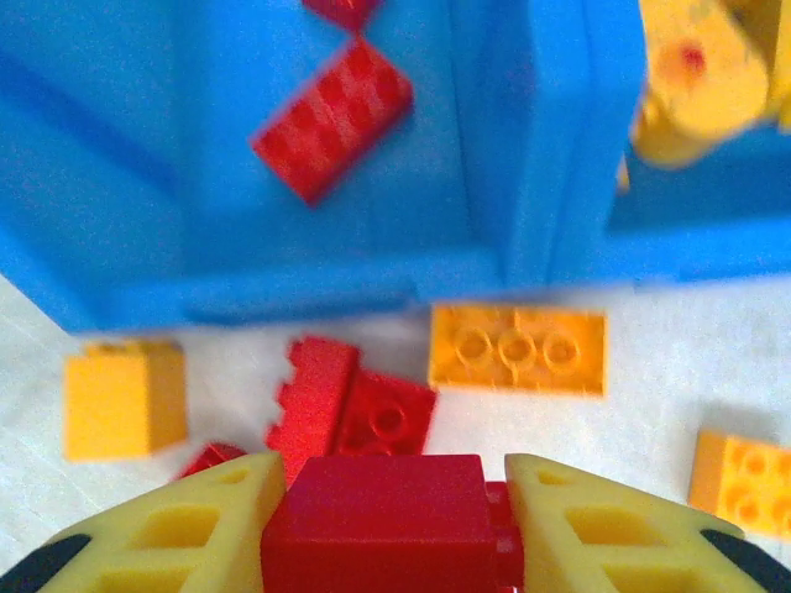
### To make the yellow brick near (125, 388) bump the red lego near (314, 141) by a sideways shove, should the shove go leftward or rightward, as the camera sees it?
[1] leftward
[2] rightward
[2]

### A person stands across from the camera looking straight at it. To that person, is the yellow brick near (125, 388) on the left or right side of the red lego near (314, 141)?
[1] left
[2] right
[2]

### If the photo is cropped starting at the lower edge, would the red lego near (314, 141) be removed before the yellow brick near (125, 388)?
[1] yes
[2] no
[2]

